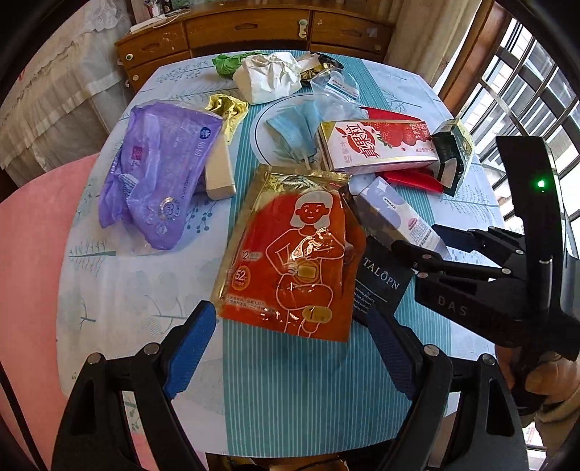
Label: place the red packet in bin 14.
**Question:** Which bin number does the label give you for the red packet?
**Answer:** The label says the red packet goes in bin 14.

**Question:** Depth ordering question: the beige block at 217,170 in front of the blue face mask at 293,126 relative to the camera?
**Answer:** Yes.

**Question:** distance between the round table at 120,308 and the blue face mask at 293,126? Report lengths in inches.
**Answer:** About 11.1 in.

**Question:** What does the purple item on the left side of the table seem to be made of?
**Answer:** It seems to be made of thin, shiny plastic.

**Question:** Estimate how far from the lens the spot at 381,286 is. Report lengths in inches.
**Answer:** About 7.4 in.

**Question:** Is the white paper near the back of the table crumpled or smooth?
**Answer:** The white paper is crumpled.

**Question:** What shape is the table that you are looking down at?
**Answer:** The table is round.

